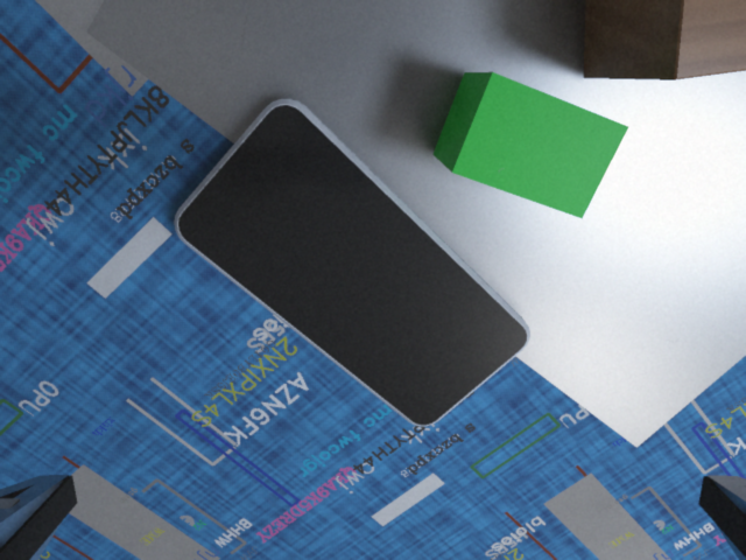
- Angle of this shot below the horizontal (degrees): 68
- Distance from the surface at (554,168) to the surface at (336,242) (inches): 3
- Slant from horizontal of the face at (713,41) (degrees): 0
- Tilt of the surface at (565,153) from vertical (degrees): 90
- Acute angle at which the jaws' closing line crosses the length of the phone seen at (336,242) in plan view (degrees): 45
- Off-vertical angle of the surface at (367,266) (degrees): 90
